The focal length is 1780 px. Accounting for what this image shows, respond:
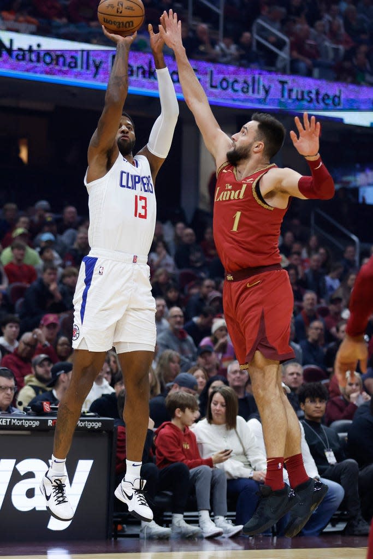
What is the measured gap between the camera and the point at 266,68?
125 feet

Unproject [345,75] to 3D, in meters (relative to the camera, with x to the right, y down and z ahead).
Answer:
(3.71, -4.77, 41.49)

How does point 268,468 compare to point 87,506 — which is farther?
point 87,506

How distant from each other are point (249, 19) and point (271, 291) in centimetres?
3119

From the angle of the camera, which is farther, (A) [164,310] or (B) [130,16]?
(A) [164,310]

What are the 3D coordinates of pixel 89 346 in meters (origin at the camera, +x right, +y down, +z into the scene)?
(-0.62, 0.43, 11.45)

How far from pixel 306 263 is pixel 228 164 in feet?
81.1

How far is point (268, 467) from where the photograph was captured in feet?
36.1

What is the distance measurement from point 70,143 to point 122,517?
85.9ft

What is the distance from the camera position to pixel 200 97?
1291 cm

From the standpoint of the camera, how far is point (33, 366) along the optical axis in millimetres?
19541

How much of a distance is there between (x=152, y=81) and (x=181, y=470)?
64.9 ft

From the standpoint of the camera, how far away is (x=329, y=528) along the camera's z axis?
18932 millimetres

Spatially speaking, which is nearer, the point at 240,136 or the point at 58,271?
the point at 240,136

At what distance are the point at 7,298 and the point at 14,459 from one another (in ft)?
38.6

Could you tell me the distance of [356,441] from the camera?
59.7ft

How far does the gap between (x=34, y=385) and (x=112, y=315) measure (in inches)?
302

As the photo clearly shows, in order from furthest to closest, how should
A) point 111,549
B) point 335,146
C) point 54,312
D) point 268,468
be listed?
1. point 335,146
2. point 54,312
3. point 111,549
4. point 268,468

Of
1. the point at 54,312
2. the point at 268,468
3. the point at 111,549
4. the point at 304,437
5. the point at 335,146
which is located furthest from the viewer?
the point at 335,146

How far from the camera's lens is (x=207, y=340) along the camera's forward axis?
2547 cm

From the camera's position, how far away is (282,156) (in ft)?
144

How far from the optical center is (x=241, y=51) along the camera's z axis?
39.5 m

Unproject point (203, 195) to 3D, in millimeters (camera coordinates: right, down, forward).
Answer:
(418, -2071, 43920)
